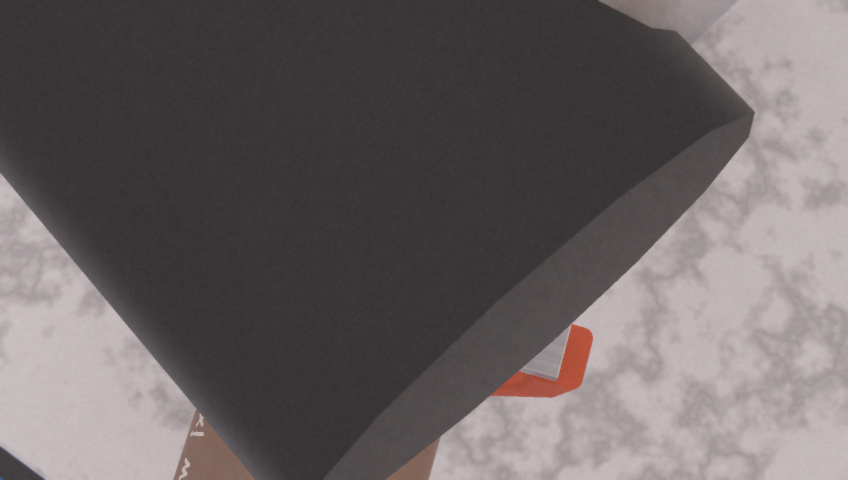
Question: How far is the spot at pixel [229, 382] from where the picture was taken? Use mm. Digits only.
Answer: 218

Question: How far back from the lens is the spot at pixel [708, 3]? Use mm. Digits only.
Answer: 234

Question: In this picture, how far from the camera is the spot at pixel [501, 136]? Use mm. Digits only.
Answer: 201

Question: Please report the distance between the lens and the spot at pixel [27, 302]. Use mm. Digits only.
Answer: 660

